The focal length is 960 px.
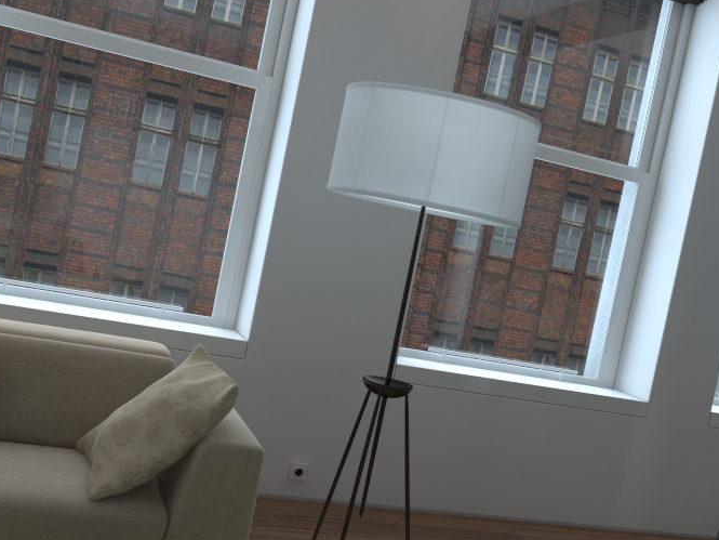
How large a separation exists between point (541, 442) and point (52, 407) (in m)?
2.48

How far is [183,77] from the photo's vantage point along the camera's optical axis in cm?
430

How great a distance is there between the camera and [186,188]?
4357mm

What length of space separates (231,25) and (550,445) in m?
2.50

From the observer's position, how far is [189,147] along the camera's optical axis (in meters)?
4.35

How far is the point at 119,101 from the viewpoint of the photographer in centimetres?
423

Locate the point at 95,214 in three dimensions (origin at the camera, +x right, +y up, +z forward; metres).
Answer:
(-1.15, 0.24, 4.25)

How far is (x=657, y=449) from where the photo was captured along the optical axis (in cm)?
487

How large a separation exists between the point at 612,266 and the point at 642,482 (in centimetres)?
113

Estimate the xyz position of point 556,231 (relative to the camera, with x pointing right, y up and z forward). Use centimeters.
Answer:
(102, 20, 494)

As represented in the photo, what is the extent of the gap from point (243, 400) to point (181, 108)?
1324 millimetres

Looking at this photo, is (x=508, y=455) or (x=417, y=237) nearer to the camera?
(x=417, y=237)

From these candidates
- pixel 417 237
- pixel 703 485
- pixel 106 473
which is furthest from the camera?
pixel 703 485

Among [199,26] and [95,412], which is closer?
[95,412]

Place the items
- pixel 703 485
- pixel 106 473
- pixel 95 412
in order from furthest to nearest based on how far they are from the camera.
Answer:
pixel 703 485
pixel 95 412
pixel 106 473

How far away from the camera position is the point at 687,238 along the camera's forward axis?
4788 millimetres

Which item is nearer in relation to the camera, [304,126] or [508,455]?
[304,126]

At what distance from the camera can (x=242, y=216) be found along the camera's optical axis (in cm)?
444

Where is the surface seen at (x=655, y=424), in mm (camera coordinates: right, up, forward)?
(1519, -793, 4847)

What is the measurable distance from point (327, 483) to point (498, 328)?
1.22 m

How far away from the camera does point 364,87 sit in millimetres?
3173

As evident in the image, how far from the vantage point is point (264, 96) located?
4.41 meters

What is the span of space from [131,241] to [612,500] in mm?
2686
